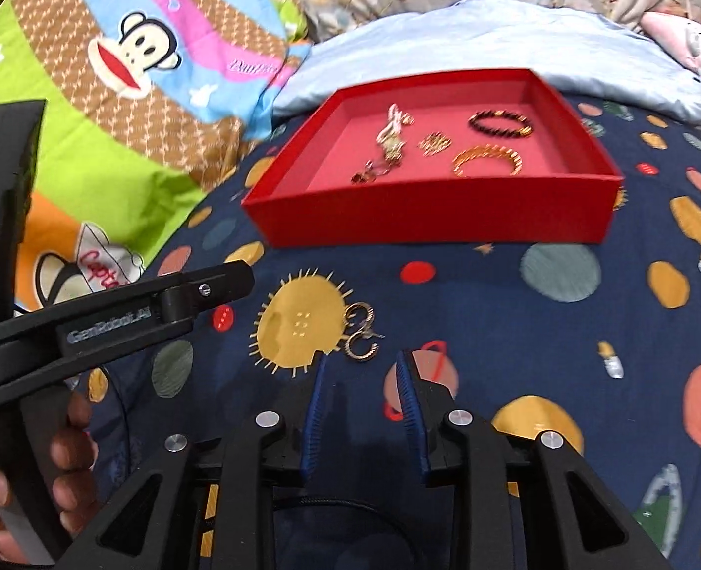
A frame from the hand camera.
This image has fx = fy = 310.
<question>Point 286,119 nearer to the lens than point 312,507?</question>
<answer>no</answer>
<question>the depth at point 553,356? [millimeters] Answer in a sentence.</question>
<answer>Point 553,356 appears at a camera distance of 122 mm.</answer>
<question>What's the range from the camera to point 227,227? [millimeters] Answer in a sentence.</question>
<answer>The depth of point 227,227 is 288 mm.</answer>
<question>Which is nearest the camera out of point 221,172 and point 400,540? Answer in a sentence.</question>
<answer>Depth-wise, of point 221,172 and point 400,540, the nearer is point 400,540.</answer>
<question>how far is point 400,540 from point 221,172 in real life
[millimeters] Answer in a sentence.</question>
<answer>Going straight from point 221,172 to point 400,540 covers 460 mm.</answer>
